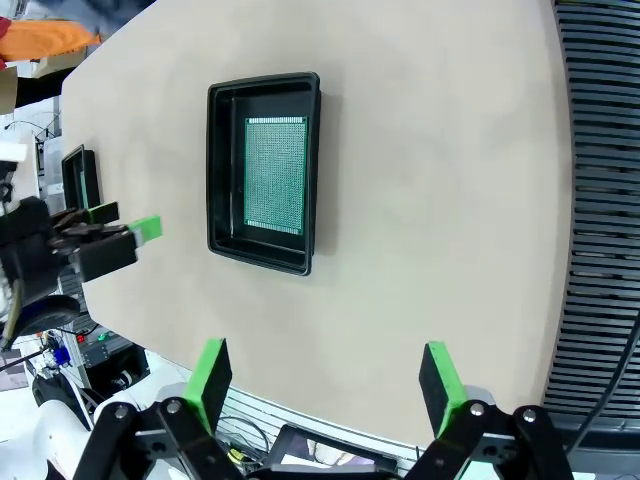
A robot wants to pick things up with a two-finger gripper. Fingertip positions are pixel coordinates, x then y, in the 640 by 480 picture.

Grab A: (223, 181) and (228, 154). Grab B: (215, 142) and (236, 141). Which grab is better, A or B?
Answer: B

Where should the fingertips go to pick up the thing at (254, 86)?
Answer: [[298, 173], [343, 175]]

